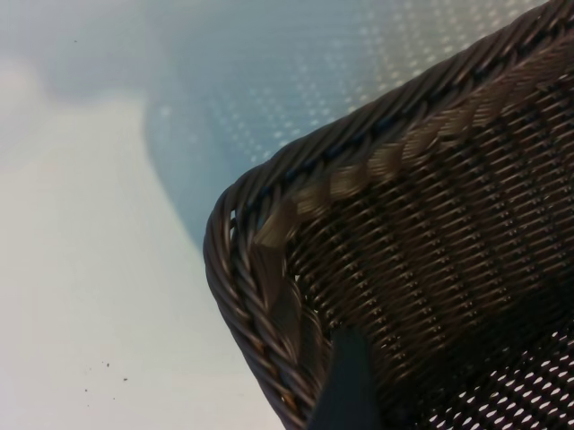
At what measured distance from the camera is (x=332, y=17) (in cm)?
20.7
